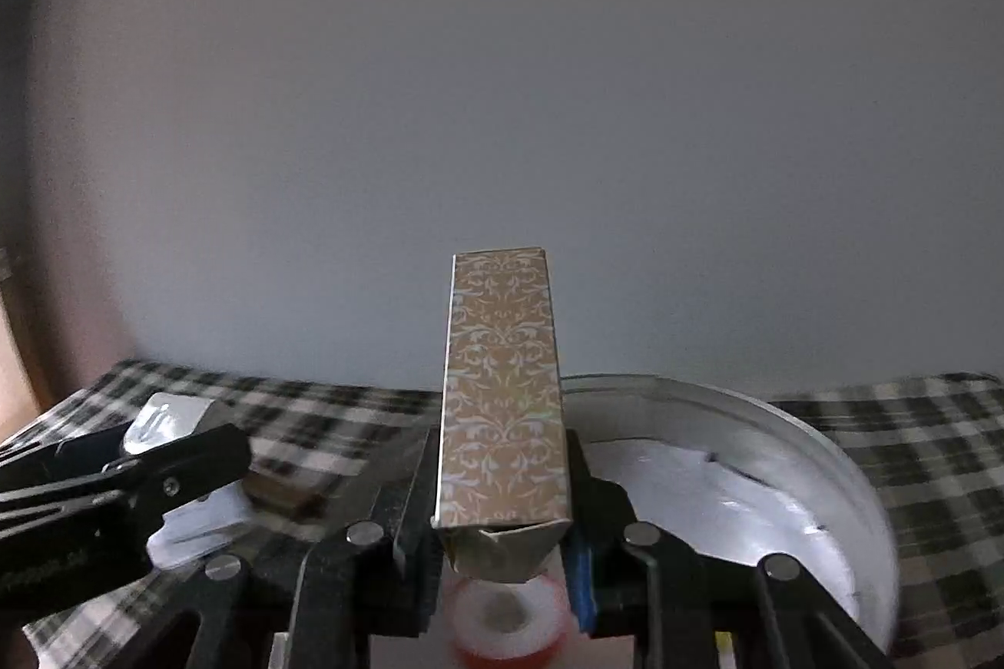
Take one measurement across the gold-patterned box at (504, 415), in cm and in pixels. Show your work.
Physical size: about 2.4 cm
Edges: (442, 415), (562, 415)
Size in pixels = 562 - 442 = 120 px
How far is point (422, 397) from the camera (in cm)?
43.0
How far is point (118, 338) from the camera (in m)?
0.565
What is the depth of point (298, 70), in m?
0.355
